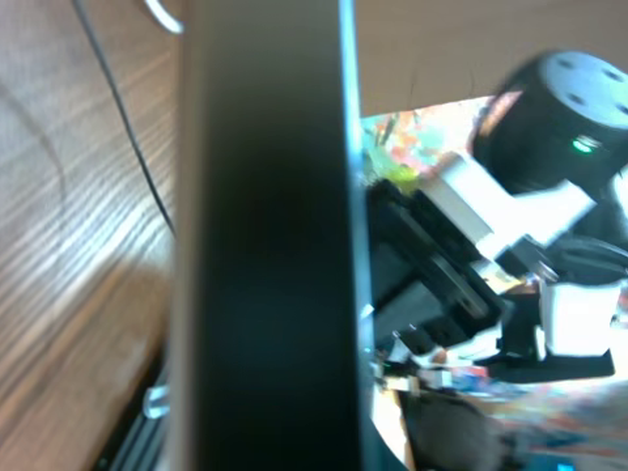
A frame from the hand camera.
Q: How far does point [573, 357] sit from point [497, 359]?
(1) 5.4 inches
(2) 2.8 inches
(3) 10.2 inches
A: 2
Q: For this image, is the camera closer to point [497, 359] or not, when compared with point [544, 84]?
(1) Yes
(2) No
A: 2
Q: Point [438, 135] vs point [554, 174]: is the first one farther from the camera?
(1) No
(2) Yes
A: 2
Q: What's the distance from my viewpoint to point [573, 357]?
(1) 17.1 inches
(2) 29.6 inches
A: 1
Q: In this picture, how far from the camera is point [414, 204]?
(1) 14.3 inches
(2) 7.9 inches
A: 2
